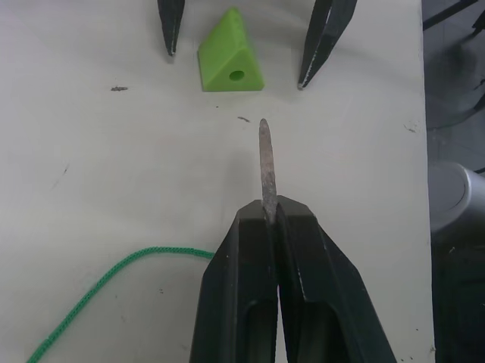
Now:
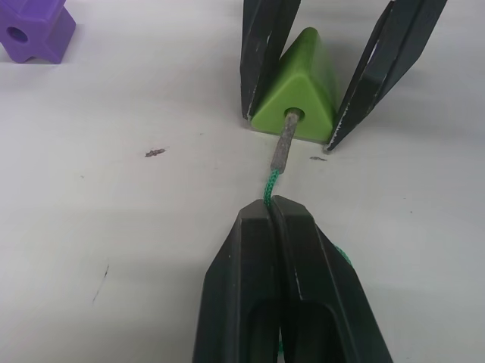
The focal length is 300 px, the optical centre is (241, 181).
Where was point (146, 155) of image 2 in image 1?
[112, 89]
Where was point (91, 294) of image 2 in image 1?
[51, 180]
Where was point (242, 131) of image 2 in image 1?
[192, 88]
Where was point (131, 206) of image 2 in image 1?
[93, 124]
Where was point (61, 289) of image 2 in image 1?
[28, 172]
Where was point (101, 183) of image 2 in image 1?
[71, 103]
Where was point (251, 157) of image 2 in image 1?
[194, 108]
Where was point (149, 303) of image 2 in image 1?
[95, 193]
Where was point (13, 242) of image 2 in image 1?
out of view
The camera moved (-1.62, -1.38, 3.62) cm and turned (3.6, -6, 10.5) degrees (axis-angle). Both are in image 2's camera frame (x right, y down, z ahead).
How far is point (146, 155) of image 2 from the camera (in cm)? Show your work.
Match in image 1: (112, 89)
Lens distortion: small
Without the rotation = (112, 89) rotated by (-3.6, 6, -10.5) degrees = (137, 133)
Parallax in y = 133 − 155 = -22 px
Pixels from centre = 133 − 181 = -48 px
Depth = (focal length × move down − pixels from centre × move ahead) ÷ parallax = (300 × (-1.38) − (-48) × 3.62) ÷ (-22) = (-414 − (-173.76)) ÷ (-22) = -240.24 ÷ (-22) = 10.9 cm
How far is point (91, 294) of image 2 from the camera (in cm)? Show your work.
Match in image 1: (51, 180)
Lens distortion: small
Without the rotation = (51, 180) rotated by (-3.6, 6, -10.5) degrees = (96, 228)
Parallax in y = 228 − 294 = -66 px
Pixels from centre = 228 − 181 = 47 px
Depth = (focal length × move down − pixels from centre × move ahead) ÷ parallax = (300 × (-1.38) − 47 × 3.62) ÷ (-66) = (-414 − 170.14) ÷ (-66) = -584.14 ÷ (-66) = 8.9 cm
